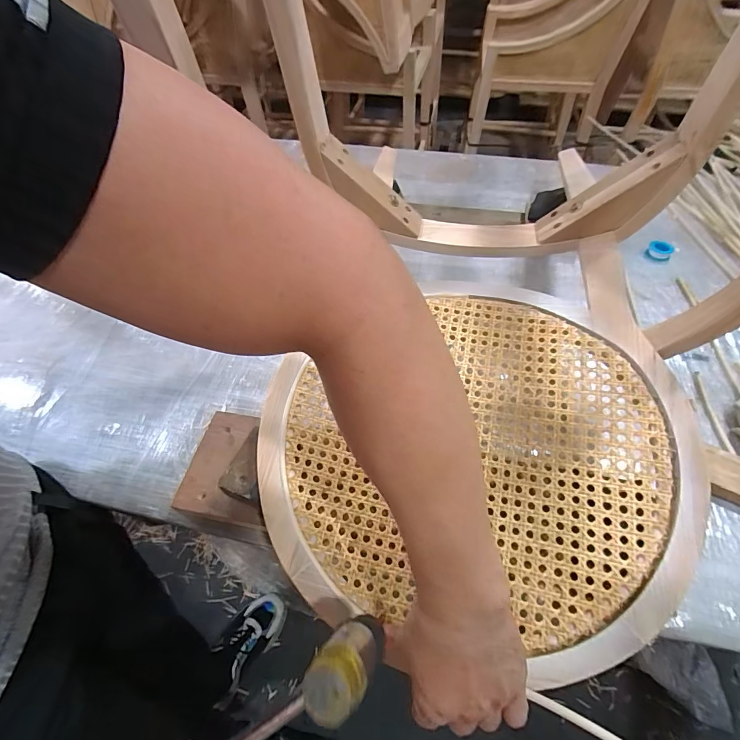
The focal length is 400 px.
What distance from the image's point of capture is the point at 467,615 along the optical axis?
26.9 centimetres

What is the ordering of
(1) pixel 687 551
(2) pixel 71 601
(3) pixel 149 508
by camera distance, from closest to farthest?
(1) pixel 687 551 < (2) pixel 71 601 < (3) pixel 149 508

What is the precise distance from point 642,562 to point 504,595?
0.187 metres

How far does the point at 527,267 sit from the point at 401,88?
1.080 metres

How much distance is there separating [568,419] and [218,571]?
1.087m

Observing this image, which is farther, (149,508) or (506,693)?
(149,508)

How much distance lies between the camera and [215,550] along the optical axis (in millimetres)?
1169

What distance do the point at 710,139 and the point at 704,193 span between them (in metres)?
0.560

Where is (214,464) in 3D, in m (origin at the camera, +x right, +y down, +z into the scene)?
(-0.194, 0.118, 0.497)

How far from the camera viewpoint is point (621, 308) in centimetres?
47.4

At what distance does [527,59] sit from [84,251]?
1.808 metres

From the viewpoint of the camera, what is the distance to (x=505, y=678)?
0.293m

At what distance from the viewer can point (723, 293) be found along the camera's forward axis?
38.6 cm

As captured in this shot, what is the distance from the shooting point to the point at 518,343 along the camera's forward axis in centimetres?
49.1

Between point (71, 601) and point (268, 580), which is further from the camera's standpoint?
point (268, 580)

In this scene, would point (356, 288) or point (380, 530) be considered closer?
point (356, 288)

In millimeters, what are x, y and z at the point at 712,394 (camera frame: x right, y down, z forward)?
(482, 34, 560)

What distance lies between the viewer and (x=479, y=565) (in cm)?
25.4

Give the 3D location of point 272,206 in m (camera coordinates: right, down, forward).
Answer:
(-0.040, -0.066, 0.161)

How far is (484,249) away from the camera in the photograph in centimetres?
59.7

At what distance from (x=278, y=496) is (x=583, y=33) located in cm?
176.3

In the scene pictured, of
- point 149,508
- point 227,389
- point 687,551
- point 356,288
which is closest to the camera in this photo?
point 356,288

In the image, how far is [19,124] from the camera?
11.2 centimetres
